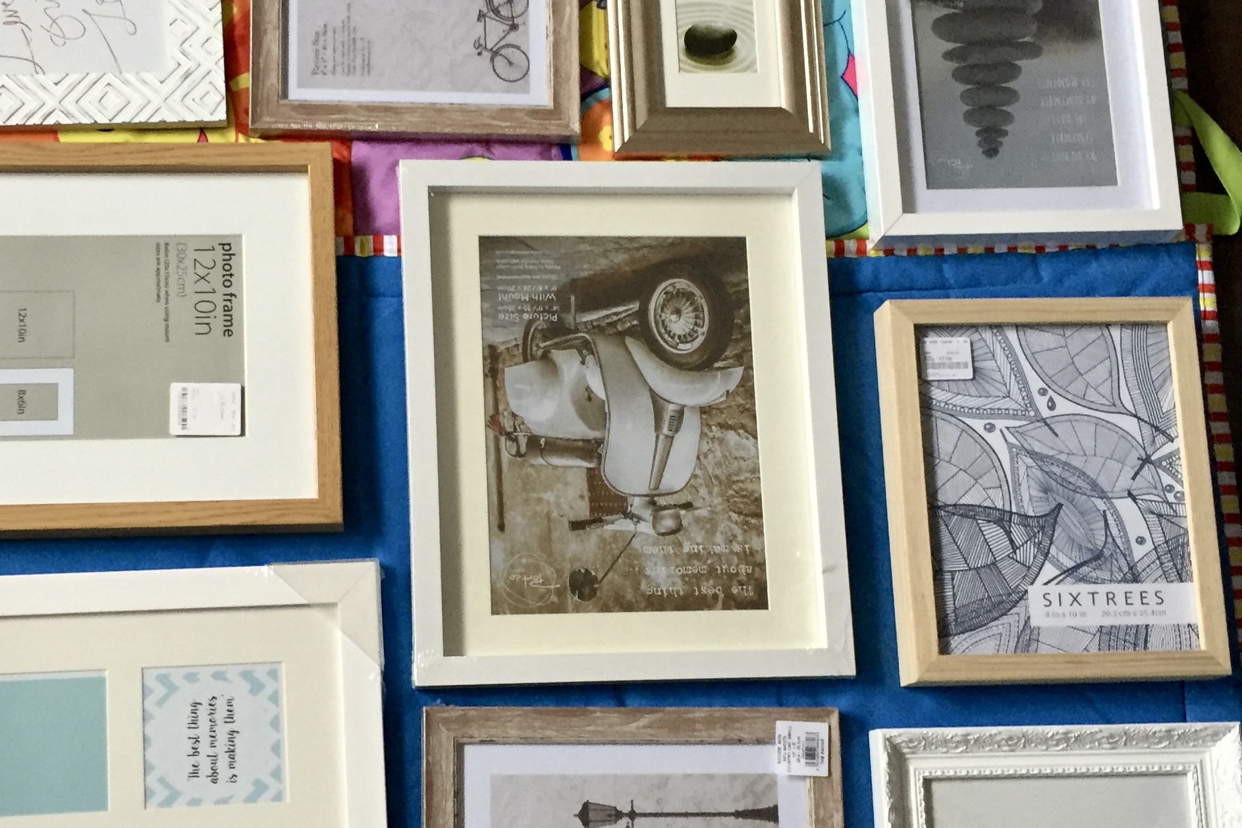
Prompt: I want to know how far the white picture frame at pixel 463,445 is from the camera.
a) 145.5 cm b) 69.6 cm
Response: a

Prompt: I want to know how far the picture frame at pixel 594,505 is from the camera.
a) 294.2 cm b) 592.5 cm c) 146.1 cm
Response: c

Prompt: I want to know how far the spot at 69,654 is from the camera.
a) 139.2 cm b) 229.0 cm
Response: a

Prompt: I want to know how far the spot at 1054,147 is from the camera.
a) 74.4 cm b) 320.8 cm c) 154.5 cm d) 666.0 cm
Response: c

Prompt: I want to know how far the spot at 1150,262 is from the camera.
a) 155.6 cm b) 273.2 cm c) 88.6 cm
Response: a

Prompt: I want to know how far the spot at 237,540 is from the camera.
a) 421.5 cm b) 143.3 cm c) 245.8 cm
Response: b

